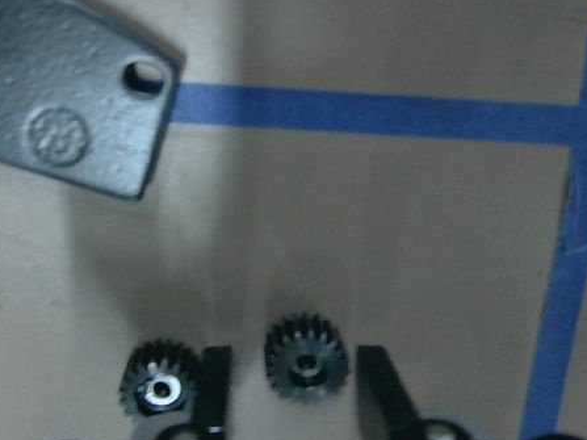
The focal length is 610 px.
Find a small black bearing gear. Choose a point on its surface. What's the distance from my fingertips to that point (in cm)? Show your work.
Where the fingertips would meet: at (293, 383), depth ~ 16.0 cm
Small black bearing gear: at (305, 353), depth ~ 15.5 cm
Ahead = object depth - fingertip depth = 15.5 - 16.0 = -0.5 cm
Right of the fingertips ~ 0.3 cm
Down from the fingertips ~ -0.9 cm
Straight-line distance = sqrt(ahead**2 + right**2 + down**2) = sqrt((-0.5)**2 + 0.3**2 + (-0.9)**2) = 1.1 cm
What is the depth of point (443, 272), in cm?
16.0
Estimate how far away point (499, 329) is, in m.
0.164
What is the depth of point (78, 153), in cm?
14.1
